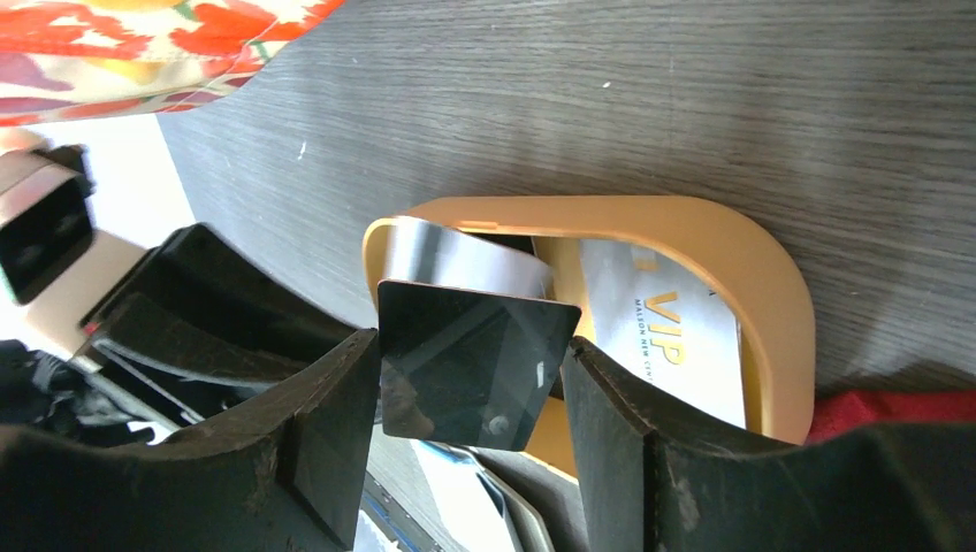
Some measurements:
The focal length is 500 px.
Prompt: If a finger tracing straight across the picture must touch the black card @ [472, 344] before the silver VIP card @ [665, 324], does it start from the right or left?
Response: left

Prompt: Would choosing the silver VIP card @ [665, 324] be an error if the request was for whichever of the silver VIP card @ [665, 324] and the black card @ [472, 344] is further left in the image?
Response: yes

